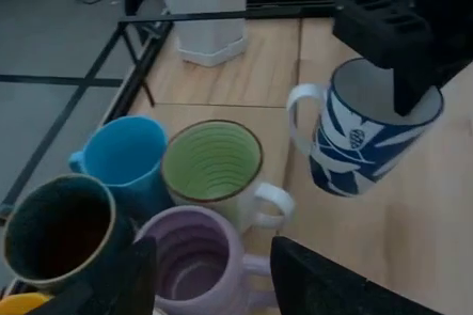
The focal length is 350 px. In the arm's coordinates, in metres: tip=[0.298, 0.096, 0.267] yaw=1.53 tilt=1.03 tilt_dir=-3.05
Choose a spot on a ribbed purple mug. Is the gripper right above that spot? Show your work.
Ribbed purple mug: at (205, 297)
Where the gripper would land: below the image
Gap right in the image ≈ -0.025 m
Gap up in the image ≈ 0.035 m
Image right, in the arm's axes = (cos(yaw), sin(yaw)) = (cos(1.53), sin(1.53)) = (0.041, 0.999)
Image up, in the arm's axes = (-sin(yaw), cos(yaw)) = (-0.999, 0.041)
Move = gap right × image right + gap up × image up = -0.025 × (0.041, 0.999) + 0.035 × (-0.999, 0.041) = (-0.036, -0.024) m
Goal = tip + move = (0.298, 0.096) + (-0.036, -0.024) = (0.262, 0.072) m
Distance to move = √((-0.036)² + (-0.024)²) = 0.043 m
Lined up (within 0.02 m)? 0.043 ≥ 0.02, so no
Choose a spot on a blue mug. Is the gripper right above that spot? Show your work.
Blue mug: at (364, 137)
Where the gripper would land: below the image
Gap right in the image ≈ 0.105 m
Gap up in the image ≈ 0.147 m
Image right, in the arm's axes = (cos(yaw), sin(yaw)) = (cos(1.53), sin(1.53)) = (0.041, 0.999)
Image up, in the arm's axes = (-sin(yaw), cos(yaw)) = (-0.999, 0.041)
Move = gap right × image right + gap up × image up = 0.105 × (0.041, 0.999) + 0.147 × (-0.999, 0.041) = (-0.143, 0.111) m
Goal = tip + move = (0.298, 0.096) + (-0.143, 0.111) = (0.155, 0.207) m
Distance to move = √((-0.143)² + 0.111²) = 0.181 m
Lined up (within 0.02 m)? 0.181 ≥ 0.02, so no
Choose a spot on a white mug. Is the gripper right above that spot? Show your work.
White mug: at (213, 159)
Where the gripper would land: below the image
Gap right in the image ≈ -0.017 m
Gap up in the image ≈ 0.176 m
Image right, in the arm's axes = (cos(yaw), sin(yaw)) = (cos(1.53), sin(1.53)) = (0.041, 0.999)
Image up, in the arm's axes = (-sin(yaw), cos(yaw)) = (-0.999, 0.041)
Move = gap right × image right + gap up × image up = -0.017 × (0.041, 0.999) + 0.176 × (-0.999, 0.041) = (-0.177, -0.010) m
Goal = tip + move = (0.298, 0.096) + (-0.177, -0.010) = (0.121, 0.086) m
Distance to move = √((-0.177)² + (-0.010)²) = 0.177 m
Lined up (within 0.02 m)? 0.177 ≥ 0.02, so no
